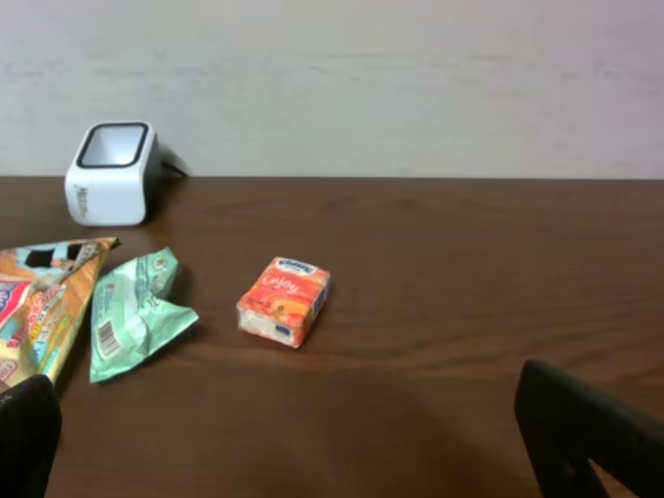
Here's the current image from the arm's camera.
Operator: Tell me whether the barcode seen at [108, 345] sits left of the fingers. (yes/no)
Robot: yes
Operator: How big is the gap between the gripper tips and the small green tissue pack, in inches?
Robot: 9.3 inches
Operator: What's the camera depth reading for the barcode seen at [108, 345], in inches?
Robot: 12.2 inches
Operator: Is the gap between the fingertips and the orange carton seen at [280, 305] smaller than 7 inches? (yes/no)
Robot: no
